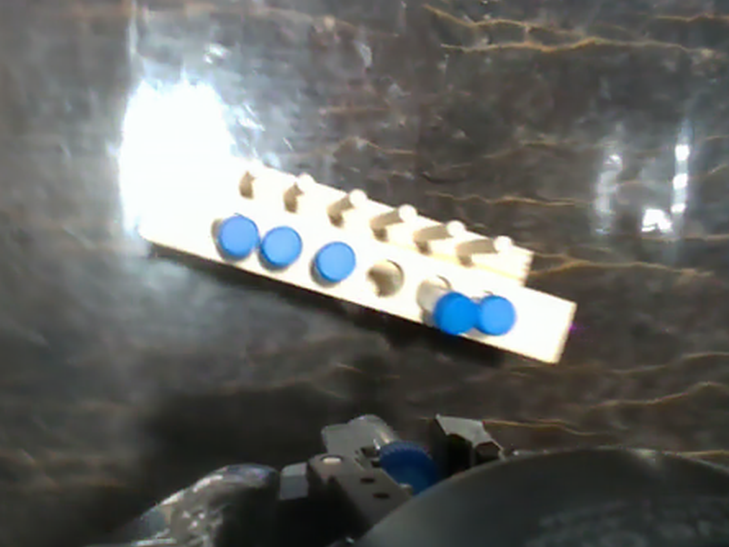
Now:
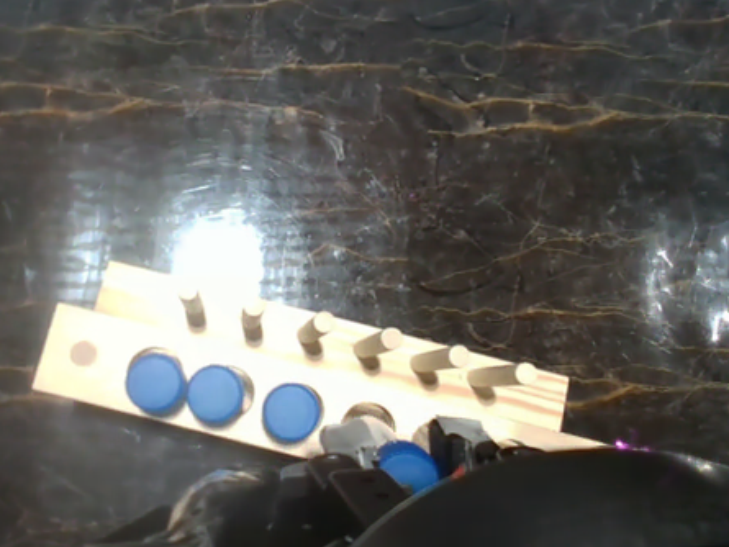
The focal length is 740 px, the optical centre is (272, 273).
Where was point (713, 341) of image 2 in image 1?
[645, 230]
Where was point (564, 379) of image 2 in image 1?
[527, 252]
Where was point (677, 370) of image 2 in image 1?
[615, 251]
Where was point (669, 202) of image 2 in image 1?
[627, 116]
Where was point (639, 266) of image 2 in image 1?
[597, 167]
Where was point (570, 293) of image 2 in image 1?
[540, 187]
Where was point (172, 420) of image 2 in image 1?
[241, 264]
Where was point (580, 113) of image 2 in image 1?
[566, 37]
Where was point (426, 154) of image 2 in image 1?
[439, 65]
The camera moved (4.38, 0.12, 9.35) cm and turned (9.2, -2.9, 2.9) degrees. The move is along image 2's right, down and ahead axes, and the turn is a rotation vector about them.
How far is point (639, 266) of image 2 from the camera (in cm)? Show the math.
Same point in image 1: (597, 167)
Lens distortion: small
Without the rotation = (597, 167) rotated by (-9.2, 2.9, -2.9) degrees = (636, 268)
Shift in x = 636 - 639 = -3 px, too small to triangulate
Depth ≈ 39.3 cm
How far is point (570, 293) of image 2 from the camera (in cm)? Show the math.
Same point in image 1: (540, 187)
Lens distortion: small
Without the rotation = (540, 187) rotated by (-9.2, 2.9, -2.9) degrees = (579, 291)
Shift in x = 579 - 570 = 9 px, too small to triangulate
Depth ≈ 38.8 cm
